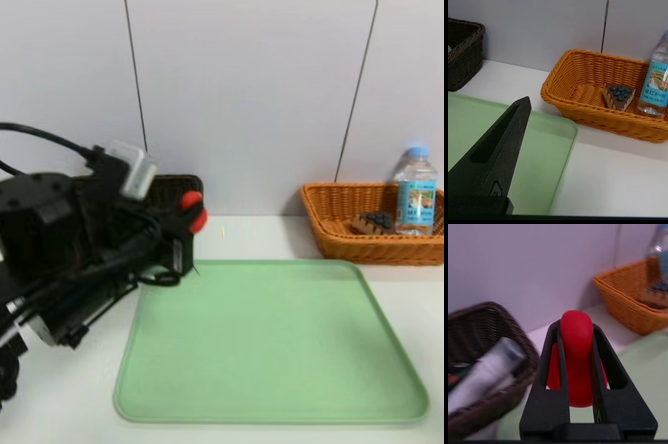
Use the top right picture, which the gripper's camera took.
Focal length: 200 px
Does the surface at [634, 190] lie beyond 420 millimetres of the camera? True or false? false
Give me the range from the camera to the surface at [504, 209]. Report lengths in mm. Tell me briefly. I'd say 64 millimetres.
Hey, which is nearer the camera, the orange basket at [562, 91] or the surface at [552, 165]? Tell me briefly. The surface at [552, 165], it seems.
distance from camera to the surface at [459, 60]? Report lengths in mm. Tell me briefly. I'd say 479 millimetres.
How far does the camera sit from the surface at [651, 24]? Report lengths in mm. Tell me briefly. Estimated at 379 millimetres.
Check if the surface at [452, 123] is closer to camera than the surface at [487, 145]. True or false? false
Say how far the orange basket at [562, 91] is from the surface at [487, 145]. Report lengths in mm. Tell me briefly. roughly 352 millimetres
